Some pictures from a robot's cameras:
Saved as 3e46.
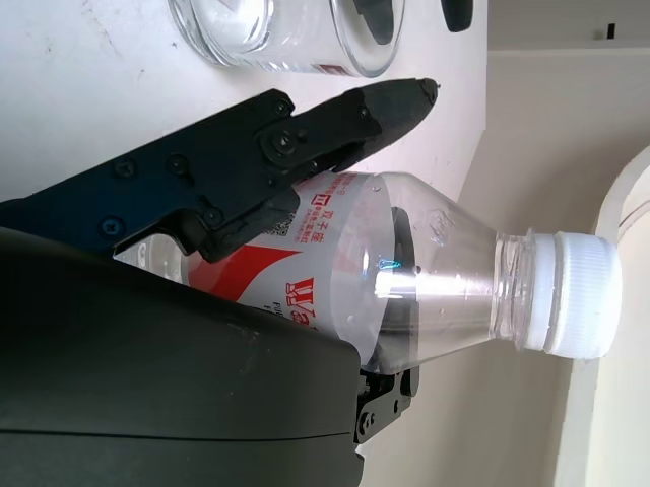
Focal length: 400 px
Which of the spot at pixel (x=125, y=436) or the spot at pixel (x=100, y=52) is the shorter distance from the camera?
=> spot at pixel (x=125, y=436)
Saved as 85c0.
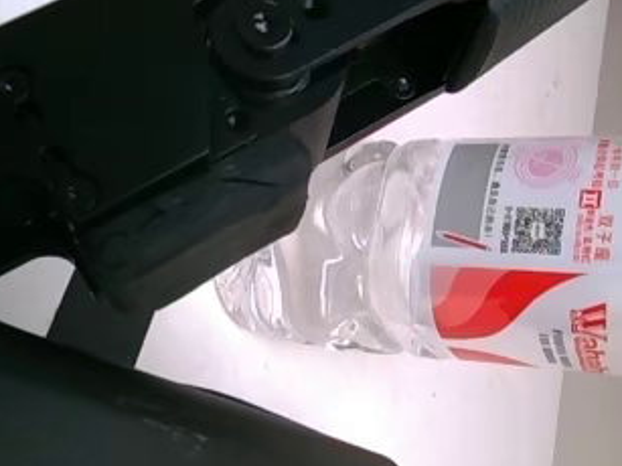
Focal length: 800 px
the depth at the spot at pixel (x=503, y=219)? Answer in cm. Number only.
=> 17.8
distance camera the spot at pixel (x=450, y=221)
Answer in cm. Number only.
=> 18.4
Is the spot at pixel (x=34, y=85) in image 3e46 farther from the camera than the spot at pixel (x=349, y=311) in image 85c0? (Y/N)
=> N.
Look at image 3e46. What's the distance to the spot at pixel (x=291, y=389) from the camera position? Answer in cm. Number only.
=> 7.8
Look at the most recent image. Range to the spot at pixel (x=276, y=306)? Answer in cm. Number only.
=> 21.5
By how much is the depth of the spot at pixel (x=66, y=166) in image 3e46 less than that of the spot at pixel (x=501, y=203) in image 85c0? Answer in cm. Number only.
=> 4.6
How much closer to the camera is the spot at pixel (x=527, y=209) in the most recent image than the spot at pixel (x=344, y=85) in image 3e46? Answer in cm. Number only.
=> 11.3
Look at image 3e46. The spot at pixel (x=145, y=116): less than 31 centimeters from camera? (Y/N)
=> Y.
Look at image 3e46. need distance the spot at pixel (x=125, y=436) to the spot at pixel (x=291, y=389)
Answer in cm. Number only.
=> 3.2
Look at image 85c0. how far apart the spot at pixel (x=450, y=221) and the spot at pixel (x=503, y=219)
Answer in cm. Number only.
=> 1.2
